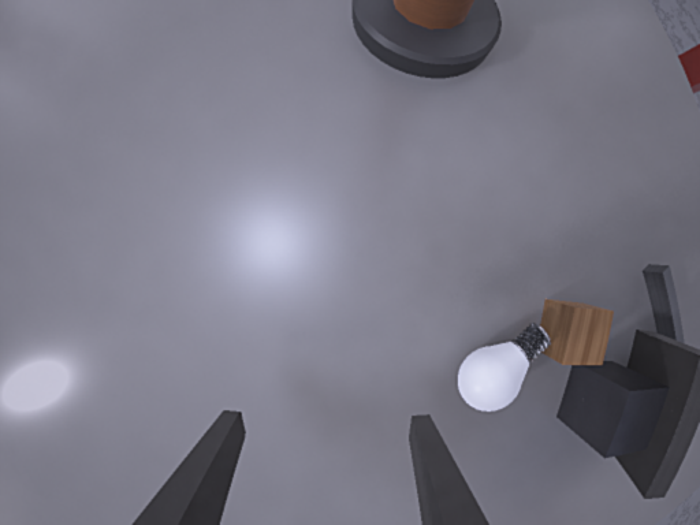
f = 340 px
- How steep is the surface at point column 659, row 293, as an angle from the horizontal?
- 89 deg.
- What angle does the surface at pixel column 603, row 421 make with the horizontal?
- 90 deg.
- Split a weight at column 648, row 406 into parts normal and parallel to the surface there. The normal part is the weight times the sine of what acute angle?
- 90 deg.
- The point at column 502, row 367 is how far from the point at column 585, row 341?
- 2.1 in.
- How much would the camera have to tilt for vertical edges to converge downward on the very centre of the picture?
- 3 deg.
